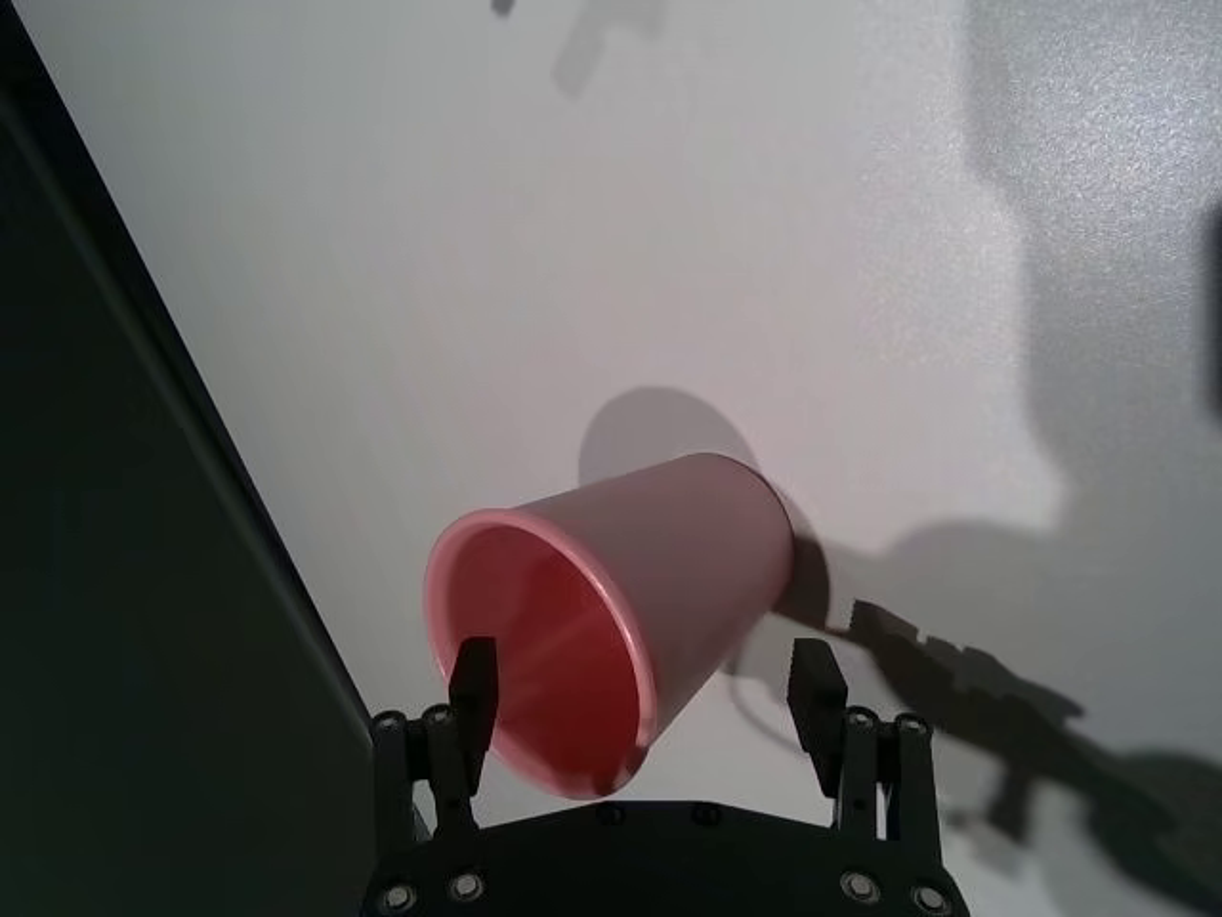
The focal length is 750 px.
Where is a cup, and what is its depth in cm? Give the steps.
Position in the image: (659, 575)
Opposite edges: (499, 509), (706, 678)
Span in the image = √((706 − 499)² + (678 − 509)²) = 267 px
Real span ≈ 5.8 cm
Distance from the camera = focal length × real span / span in the image = 750 × 5.8 / 267 = 16.3 cm
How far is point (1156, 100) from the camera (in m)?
0.138
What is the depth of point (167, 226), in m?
0.401
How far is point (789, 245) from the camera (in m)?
0.189
